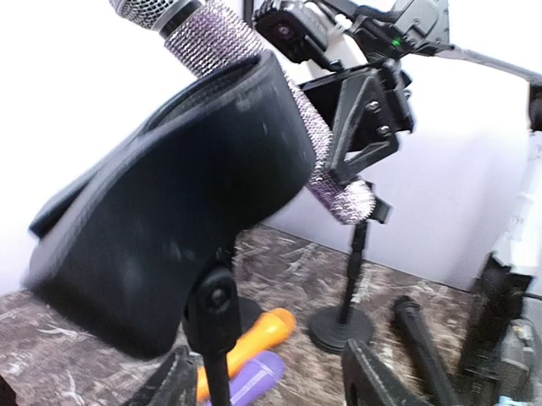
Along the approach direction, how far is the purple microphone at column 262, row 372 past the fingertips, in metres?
0.135
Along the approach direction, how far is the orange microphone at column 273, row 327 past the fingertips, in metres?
0.219
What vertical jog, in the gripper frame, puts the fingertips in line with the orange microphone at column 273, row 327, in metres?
down: 0.229
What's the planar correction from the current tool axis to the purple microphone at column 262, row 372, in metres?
left: 0.005; down: 0.218
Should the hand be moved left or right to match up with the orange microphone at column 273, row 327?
right
